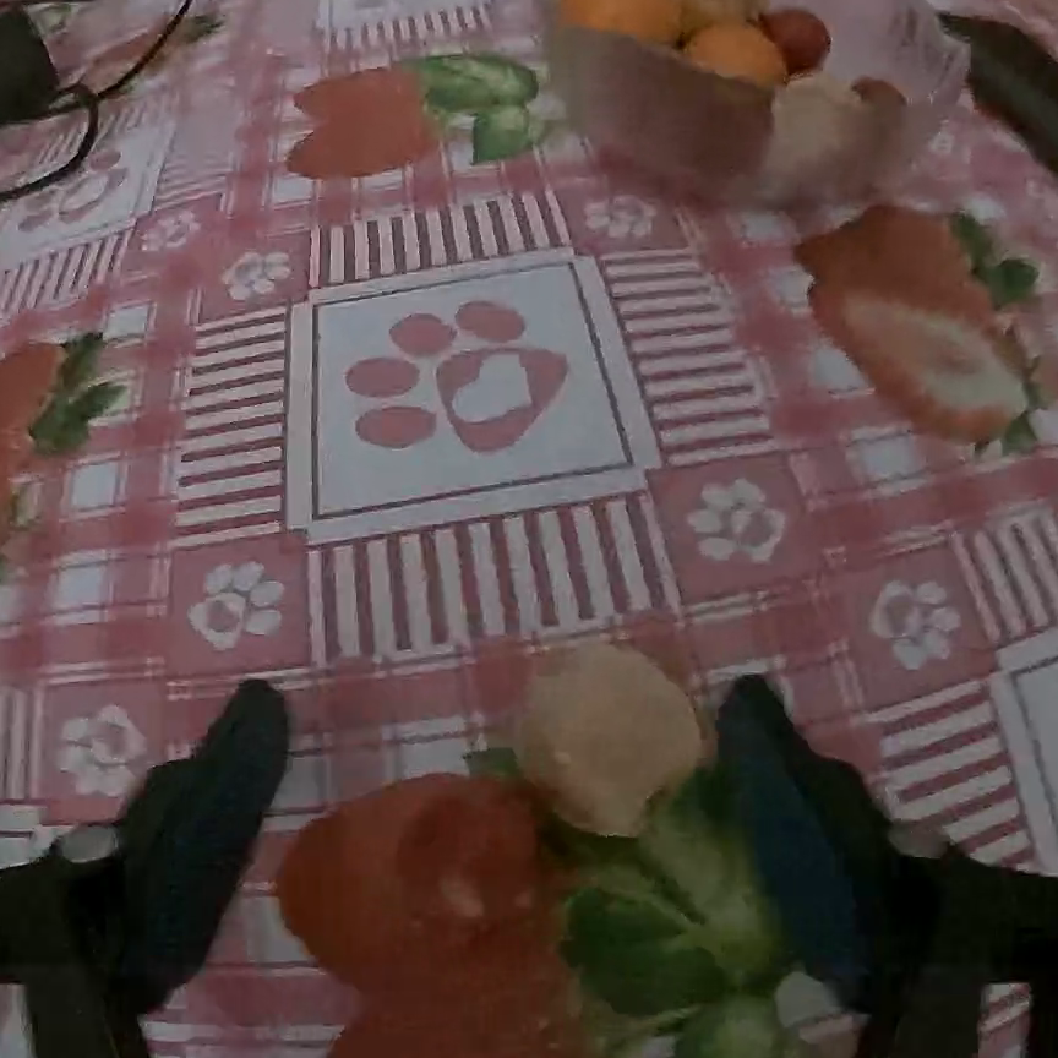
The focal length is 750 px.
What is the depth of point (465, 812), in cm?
11.7
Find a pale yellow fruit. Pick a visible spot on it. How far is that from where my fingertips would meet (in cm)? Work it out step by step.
Where the fingertips would meet: pixel (498, 693), depth ≈ 13.1 cm
Pale yellow fruit: pixel (611, 731), depth ≈ 10.4 cm
Forward = object depth − fingertip depth = 10.4 − 13.1 = -2.7 cm
Right of the fingertips ≈ 1.6 cm
Down from the fingertips ≈ -0.1 cm
Total distance = √(forward² + right² + down²) = √((-2.7)² + 1.6² + (-0.1)²) = 3.1 cm
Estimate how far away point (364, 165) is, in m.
0.21
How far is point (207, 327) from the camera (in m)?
0.18
